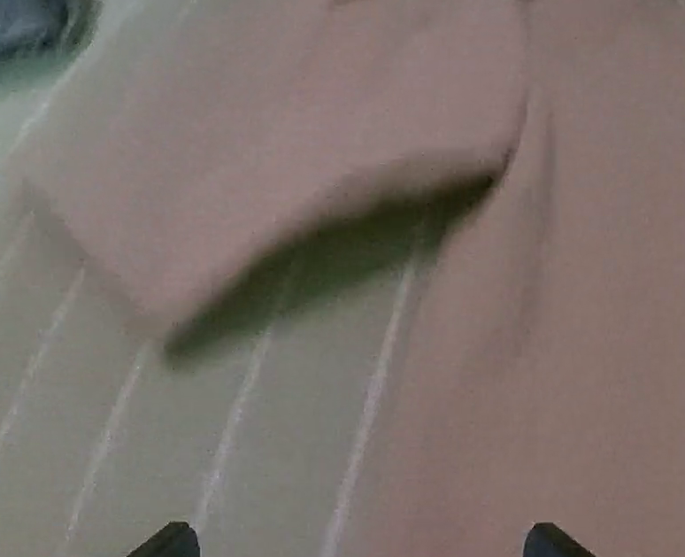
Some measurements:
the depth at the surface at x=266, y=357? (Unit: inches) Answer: Roughly 8.8 in.
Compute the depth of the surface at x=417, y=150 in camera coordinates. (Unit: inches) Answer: The surface at x=417, y=150 sits about 10.0 in away.
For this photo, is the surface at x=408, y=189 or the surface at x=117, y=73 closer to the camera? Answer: The closer one is the surface at x=408, y=189.
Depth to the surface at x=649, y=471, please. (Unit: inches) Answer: It's about 7.6 in away.
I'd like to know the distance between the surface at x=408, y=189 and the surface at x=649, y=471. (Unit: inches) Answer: I get 5.0 in.
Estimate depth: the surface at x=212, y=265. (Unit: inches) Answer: Depth: 8.7 in.
